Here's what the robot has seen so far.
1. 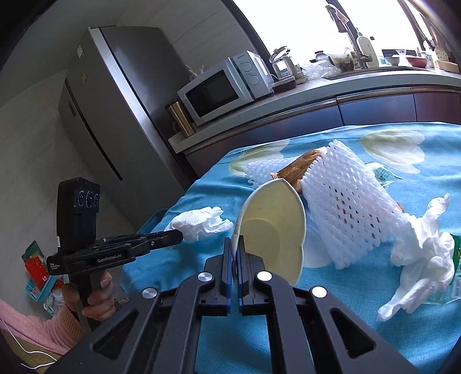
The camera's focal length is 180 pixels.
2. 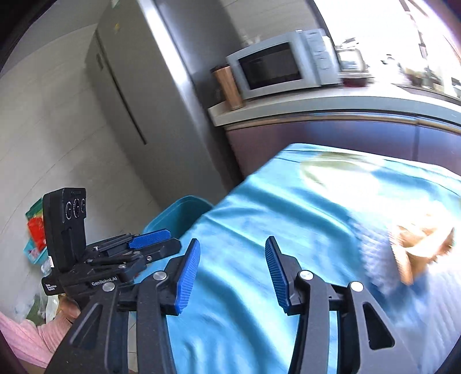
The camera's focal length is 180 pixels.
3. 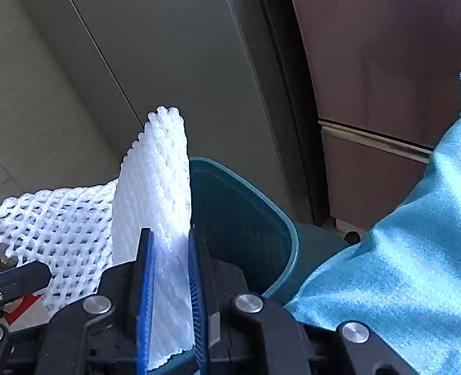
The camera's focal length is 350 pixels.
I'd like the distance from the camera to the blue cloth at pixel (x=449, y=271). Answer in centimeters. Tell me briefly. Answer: Somewhere near 14.9 centimetres.
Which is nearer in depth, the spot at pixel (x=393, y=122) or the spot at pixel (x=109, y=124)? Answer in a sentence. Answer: The spot at pixel (x=393, y=122) is closer.
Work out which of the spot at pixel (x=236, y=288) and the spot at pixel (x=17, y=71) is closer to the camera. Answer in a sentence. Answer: That's the spot at pixel (x=236, y=288).
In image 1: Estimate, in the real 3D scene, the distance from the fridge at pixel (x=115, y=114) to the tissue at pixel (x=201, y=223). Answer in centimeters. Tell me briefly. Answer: Straight line: 84.5 centimetres.
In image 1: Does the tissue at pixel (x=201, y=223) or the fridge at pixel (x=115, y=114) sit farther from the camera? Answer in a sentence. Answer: The fridge is the farther one.
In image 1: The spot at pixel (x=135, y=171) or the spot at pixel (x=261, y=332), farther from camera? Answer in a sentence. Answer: The farther one is the spot at pixel (x=135, y=171).
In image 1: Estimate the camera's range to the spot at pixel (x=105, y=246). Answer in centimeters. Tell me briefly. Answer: Around 14.7 centimetres.
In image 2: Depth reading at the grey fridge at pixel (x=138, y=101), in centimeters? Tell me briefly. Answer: Maybe 69.9 centimetres.
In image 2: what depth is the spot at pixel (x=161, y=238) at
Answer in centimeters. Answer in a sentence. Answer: It's roughly 22.8 centimetres from the lens.
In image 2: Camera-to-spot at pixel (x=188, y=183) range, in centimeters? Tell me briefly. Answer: 94.5 centimetres, roughly.
